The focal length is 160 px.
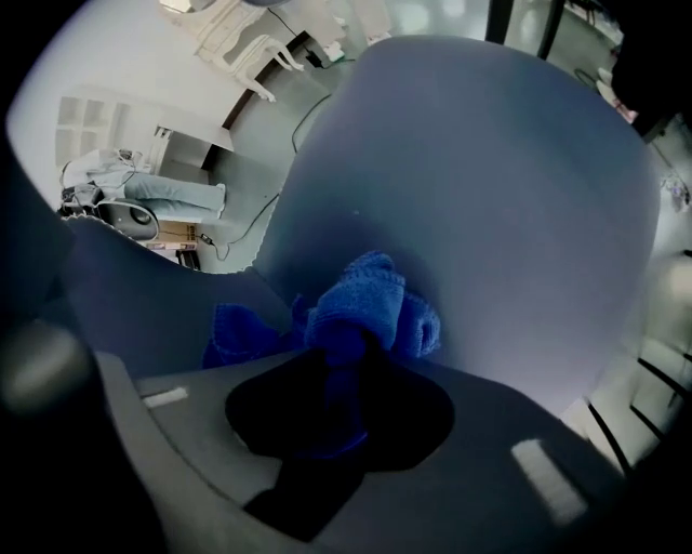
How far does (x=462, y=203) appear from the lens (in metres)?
0.091

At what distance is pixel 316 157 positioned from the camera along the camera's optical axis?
0.150m

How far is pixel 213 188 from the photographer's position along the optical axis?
105.2 centimetres

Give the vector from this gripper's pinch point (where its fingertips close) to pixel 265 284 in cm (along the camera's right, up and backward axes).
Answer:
(-9.1, 3.7, -8.1)

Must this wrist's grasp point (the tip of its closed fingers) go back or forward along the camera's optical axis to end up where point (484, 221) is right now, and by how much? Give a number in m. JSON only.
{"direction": "back", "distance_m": 0.022}

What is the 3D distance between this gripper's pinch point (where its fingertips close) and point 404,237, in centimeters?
9.1

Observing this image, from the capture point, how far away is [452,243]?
9.6cm

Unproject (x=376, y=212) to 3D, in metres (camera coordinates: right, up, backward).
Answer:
(0.024, 0.045, -0.120)

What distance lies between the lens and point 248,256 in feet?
3.413

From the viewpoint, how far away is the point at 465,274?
0.093m

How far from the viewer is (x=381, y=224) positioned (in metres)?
0.119

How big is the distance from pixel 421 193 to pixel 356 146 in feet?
0.247

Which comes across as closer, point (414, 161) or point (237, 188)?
point (414, 161)

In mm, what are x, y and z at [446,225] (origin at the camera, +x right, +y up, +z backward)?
(67, 30, -97)

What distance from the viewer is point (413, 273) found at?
10.9cm

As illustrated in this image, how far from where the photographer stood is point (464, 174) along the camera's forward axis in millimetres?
88

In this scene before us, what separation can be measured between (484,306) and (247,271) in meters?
0.247

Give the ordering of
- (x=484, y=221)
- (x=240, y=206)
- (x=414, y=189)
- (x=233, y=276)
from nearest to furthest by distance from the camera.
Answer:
(x=484, y=221) → (x=414, y=189) → (x=233, y=276) → (x=240, y=206)

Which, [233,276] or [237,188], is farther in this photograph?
[237,188]

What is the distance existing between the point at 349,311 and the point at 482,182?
121mm

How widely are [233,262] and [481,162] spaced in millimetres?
1476

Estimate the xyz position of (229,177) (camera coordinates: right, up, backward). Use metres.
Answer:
(-1.053, 0.846, -1.185)

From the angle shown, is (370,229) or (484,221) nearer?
(484,221)

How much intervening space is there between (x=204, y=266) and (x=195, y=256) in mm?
432

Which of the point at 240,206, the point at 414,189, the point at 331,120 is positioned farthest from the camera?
the point at 240,206

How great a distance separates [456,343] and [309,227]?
6.19 inches

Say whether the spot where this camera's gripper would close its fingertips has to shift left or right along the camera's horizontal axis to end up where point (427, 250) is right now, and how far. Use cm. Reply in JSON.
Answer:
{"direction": "right", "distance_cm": 6.3}
